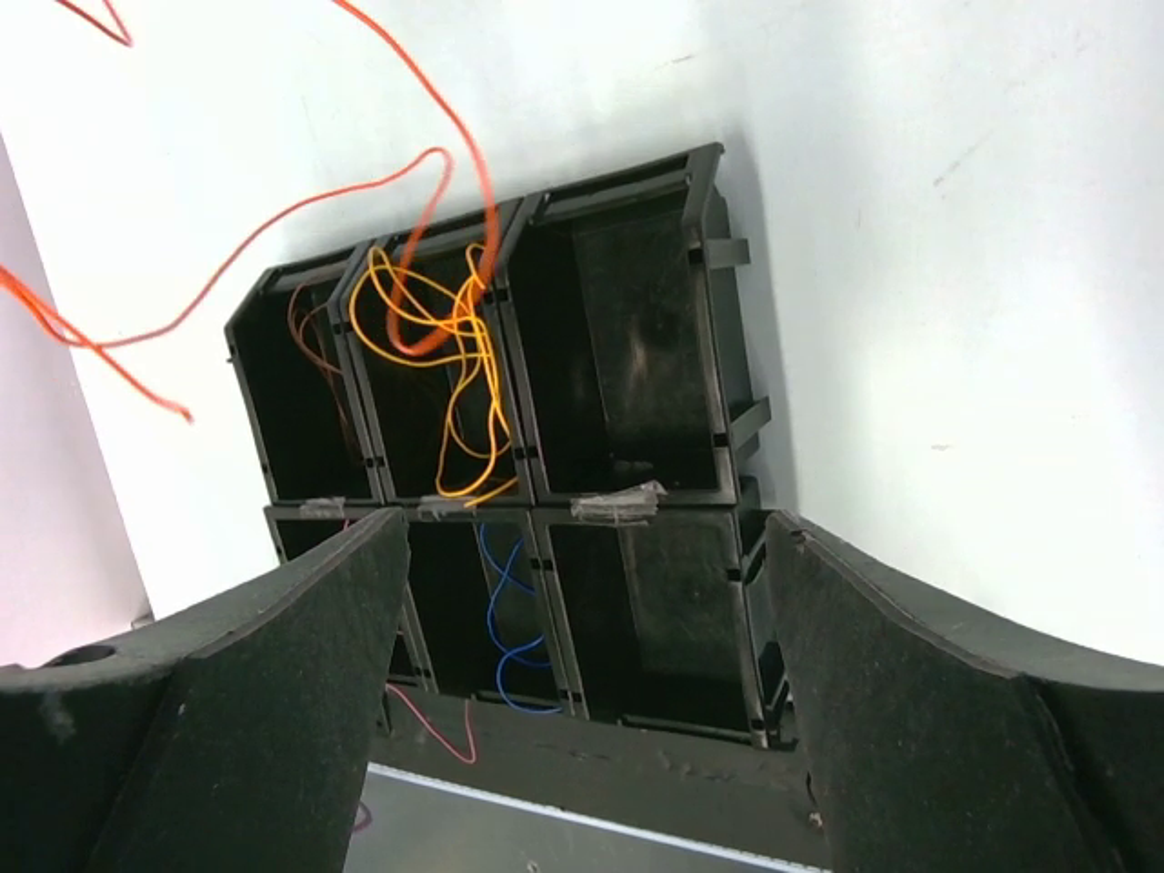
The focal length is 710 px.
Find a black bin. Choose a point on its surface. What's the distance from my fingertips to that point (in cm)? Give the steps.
Where the fingertips would meet: pixel (584, 522), depth: about 14.9 cm
Black bin: pixel (621, 301), depth: about 43.9 cm
Forward = object depth - fingertip depth = 43.9 - 14.9 = 29.0 cm
Right of the fingertips: about 2.0 cm
Down from the fingertips: about -10.3 cm
Total distance = sqrt(forward^2 + right^2 + down^2) = sqrt(29.0^2 + 2.0^2 + (-10.3)^2) = 30.8 cm
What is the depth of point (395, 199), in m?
0.50
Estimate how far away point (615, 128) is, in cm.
41.5
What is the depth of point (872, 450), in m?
0.39
